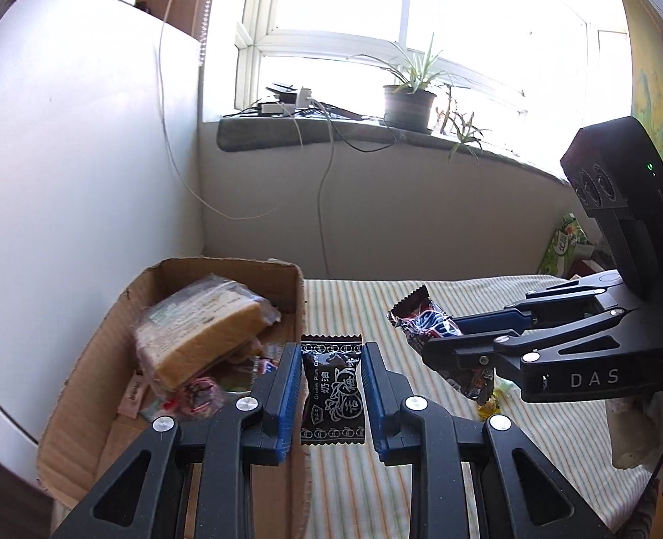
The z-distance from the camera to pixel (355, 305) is 33.0cm.
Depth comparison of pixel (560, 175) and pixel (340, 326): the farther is pixel (560, 175).
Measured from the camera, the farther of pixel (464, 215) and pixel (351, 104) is pixel (351, 104).
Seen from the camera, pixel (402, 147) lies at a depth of 60.9cm.
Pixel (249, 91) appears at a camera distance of 106.8cm.
